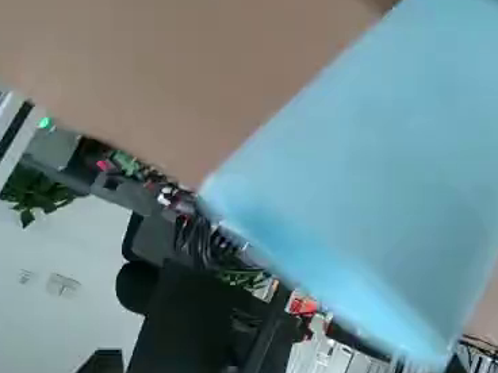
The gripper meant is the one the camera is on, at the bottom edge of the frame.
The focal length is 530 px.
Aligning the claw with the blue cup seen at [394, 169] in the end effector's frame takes 2.7 cm to the right and 6.0 cm up.
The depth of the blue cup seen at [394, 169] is 11.3 cm.
